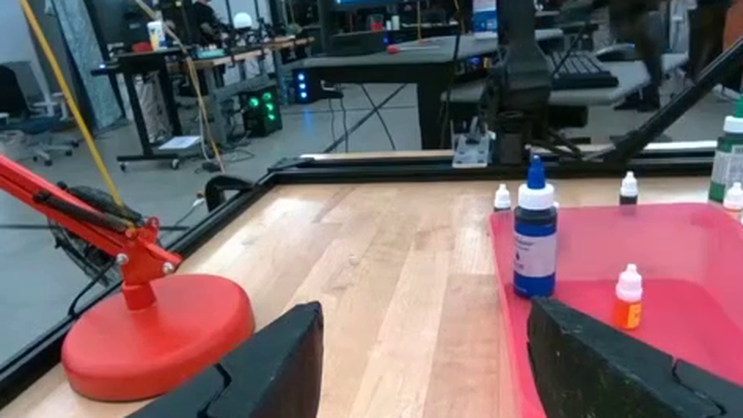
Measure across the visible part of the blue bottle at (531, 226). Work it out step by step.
Physical size ≈ 3.3 cm
Edge pixels: (514, 226), (556, 227)
Apparent size = √((556 - 514)² + (227 - 226)²) = 42 px
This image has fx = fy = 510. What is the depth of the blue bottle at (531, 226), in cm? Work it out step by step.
Depth = focal length × physical size / apparent size = 510 × 3.3 / 42 = 40.1 cm
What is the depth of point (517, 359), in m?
0.363
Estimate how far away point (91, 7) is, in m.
3.197
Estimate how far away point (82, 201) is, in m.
0.377
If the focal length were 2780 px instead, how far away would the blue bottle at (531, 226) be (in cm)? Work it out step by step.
Depth = focal length × physical size / apparent size = 2780 × 3.3 / 42 = 218.4 cm
